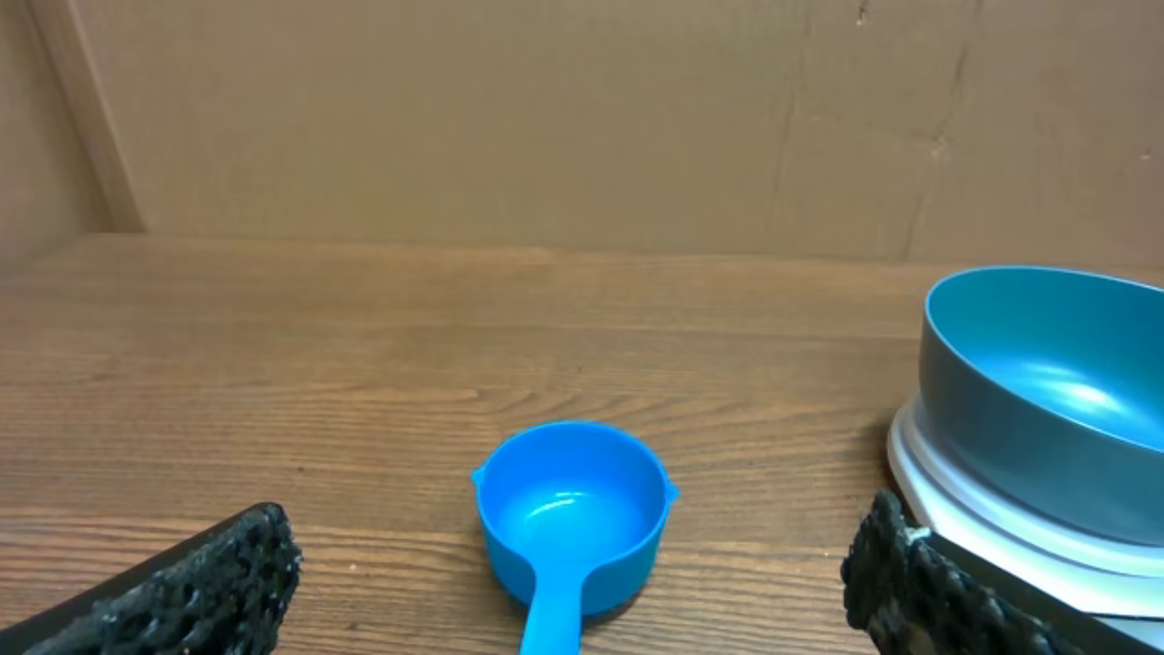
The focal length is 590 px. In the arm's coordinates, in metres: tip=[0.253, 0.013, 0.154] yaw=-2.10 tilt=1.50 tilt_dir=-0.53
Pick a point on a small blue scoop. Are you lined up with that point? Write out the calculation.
Small blue scoop: at (575, 492)
Spot straight below the gripper: below the image
Error right in the image ≈ 0.001 m
Error up in the image ≈ 0.157 m
Image right, in the arm's axes = (cos(yaw), sin(yaw)) = (cos(-2.10), sin(-2.10)) = (-0.505, -0.863)
Image up, in the arm's axes = (-sin(yaw), cos(yaw)) = (0.863, -0.505)
Move = error right × image right + error up × image up = 0.001 × (-0.505, -0.863) + 0.157 × (0.863, -0.505) = (0.135, -0.080) m
Goal = tip + move = (0.253, 0.013) + (0.135, -0.080) = (0.388, -0.067) m
Length of the move = √(0.135² + (-0.080)²) = 0.157 m
Lined up (within 0.02 m)? 0.157 ≥ 0.02, so no
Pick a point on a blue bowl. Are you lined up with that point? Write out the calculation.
Blue bowl: at (1041, 372)
Spot straight below the gripper: below the image
Error right in the image ≈ 0.274 m
Error up in the image ≈ 0.224 m
Image right, in the arm's axes = (cos(yaw), sin(yaw)) = (cos(-2.10), sin(-2.10)) = (-0.505, -0.863)
Image up, in the arm's axes = (-sin(yaw), cos(yaw)) = (0.863, -0.505)
Move = error right × image right + error up × image up = 0.274 × (-0.505, -0.863) + 0.224 × (0.863, -0.505) = (0.055, -0.350) m
Goal = tip + move = (0.253, 0.013) + (0.055, -0.350) = (0.308, -0.337) m
Length of the move = √(0.055² + (-0.350)²) = 0.354 m
Lined up (within 0.02 m)? 0.354 ≥ 0.02, so no
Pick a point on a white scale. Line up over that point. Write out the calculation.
White scale: at (1097, 572)
Spot straight below the gripper: below the image
Error right in the image ≈ 0.232 m
Error up in the image ≈ 0.107 m
Image right, in the arm's axes = (cos(yaw), sin(yaw)) = (cos(-2.10), sin(-2.10)) = (-0.505, -0.863)
Image up, in the arm's axes = (-sin(yaw), cos(yaw)) = (0.863, -0.505)
Move = error right × image right + error up × image up = 0.232 × (-0.505, -0.863) + 0.107 × (0.863, -0.505) = (-0.025, -0.254) m
Goal = tip + move = (0.253, 0.013) + (-0.025, -0.254) = (0.228, -0.241) m
Length of the move = √((-0.025)² + (-0.254)²) = 0.255 m
Lined up already (within 0.02 m)? 0.255 ≥ 0.02, so no
